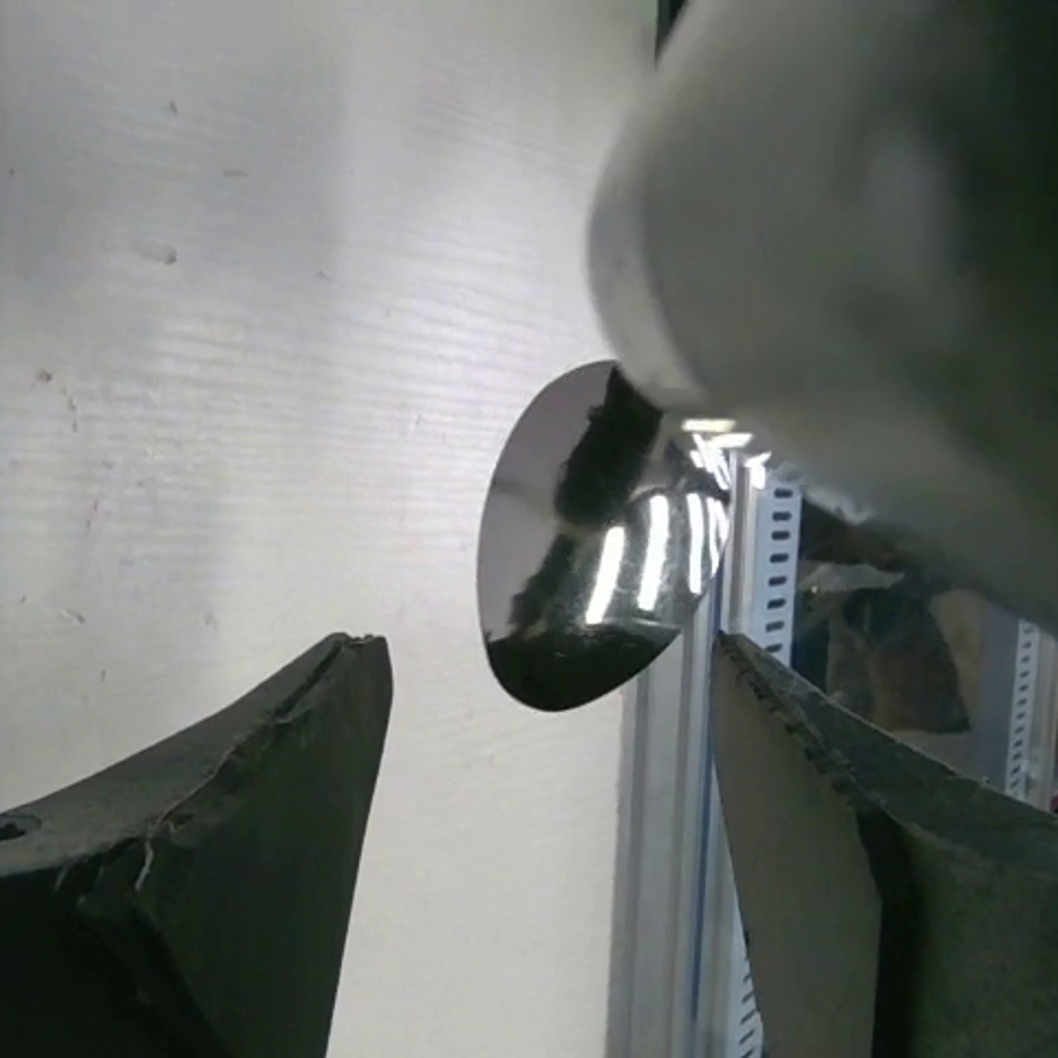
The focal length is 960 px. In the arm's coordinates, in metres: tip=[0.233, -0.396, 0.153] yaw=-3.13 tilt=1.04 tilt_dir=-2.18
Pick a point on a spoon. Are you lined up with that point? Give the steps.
Spoon: pixel (613, 474)
Going straight down, the gripper lands at: (541, 656)
Gap right in the image ≈ 0.004 m
Gap up in the image ≈ 0.029 m
Image right, in the arm's axes = (cos(yaw), sin(yaw)) = (cos(-3.13), sin(-3.13)) = (-1.000, -0.012)
Image up, in the arm's axes = (-sin(yaw), cos(yaw)) = (0.012, -1.000)
Move = gap right * image right + gap up * image up = 0.004 * (-1.000, -0.012) + 0.029 * (0.012, -1.000) = (-0.004, -0.029) m
New position = tip + move = (0.233, -0.396) + (-0.004, -0.029) = (0.229, -0.425) m
Distance to move = sqrt((-0.004)^2 + (-0.029)^2) = 0.029 m
Lined up (within 0.02 m)? 0.029 >= 0.02, so no
